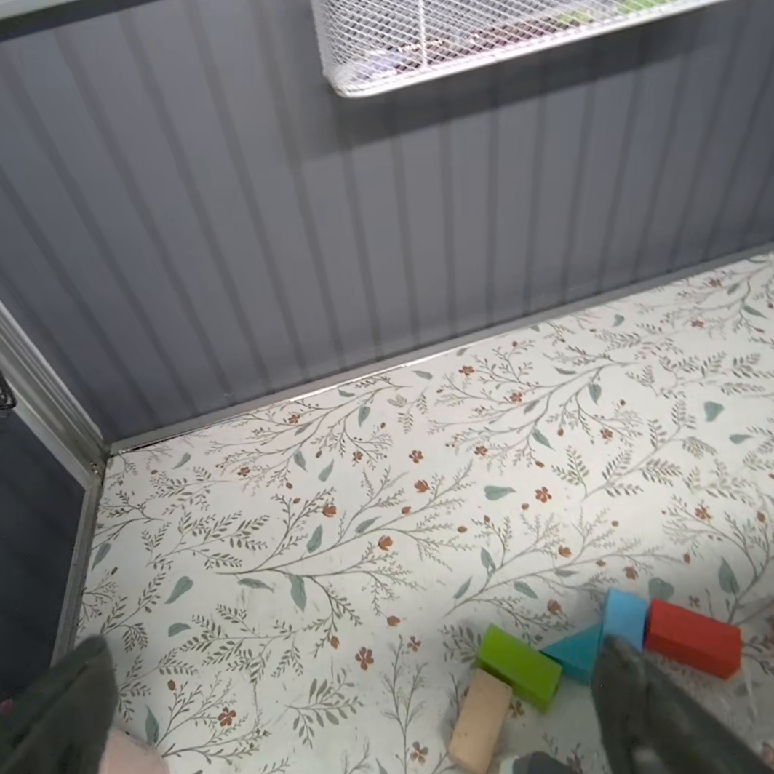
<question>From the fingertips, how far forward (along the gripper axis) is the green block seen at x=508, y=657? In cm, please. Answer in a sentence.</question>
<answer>The forward distance from the fingertips along the gripper's axis to the green block seen at x=508, y=657 is 19 centimeters.</answer>
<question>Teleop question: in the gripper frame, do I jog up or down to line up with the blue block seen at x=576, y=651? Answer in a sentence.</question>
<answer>To aim directly at the blue block seen at x=576, y=651, the end effector must shift, in its own frame, down.</answer>
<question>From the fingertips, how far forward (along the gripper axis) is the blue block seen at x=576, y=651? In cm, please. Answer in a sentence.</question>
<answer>The forward distance from the fingertips along the gripper's axis to the blue block seen at x=576, y=651 is 19 centimeters.</answer>
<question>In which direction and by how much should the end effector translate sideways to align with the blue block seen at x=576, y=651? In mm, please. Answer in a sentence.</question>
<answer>For the fingers to line up with the blue block seen at x=576, y=651, the hand should shift 177 millimeters to the right.</answer>
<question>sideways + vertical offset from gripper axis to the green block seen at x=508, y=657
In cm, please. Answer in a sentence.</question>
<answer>To line the gripper up with the green block seen at x=508, y=657 in its own frame, it should move 12 centimeters to the right and 27 centimeters down.</answer>
